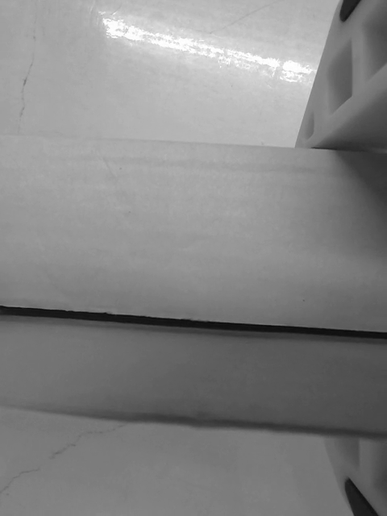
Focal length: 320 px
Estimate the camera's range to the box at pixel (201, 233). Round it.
0.06 m
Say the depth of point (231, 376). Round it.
0.05 m
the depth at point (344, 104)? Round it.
0.06 m
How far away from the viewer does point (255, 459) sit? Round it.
0.18 m
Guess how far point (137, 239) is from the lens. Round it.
0.06 m
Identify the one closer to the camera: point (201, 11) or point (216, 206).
point (216, 206)
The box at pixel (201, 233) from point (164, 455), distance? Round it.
0.17 m
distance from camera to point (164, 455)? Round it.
0.18 m
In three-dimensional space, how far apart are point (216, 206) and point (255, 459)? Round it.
0.18 m
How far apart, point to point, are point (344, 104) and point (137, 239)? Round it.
0.05 m
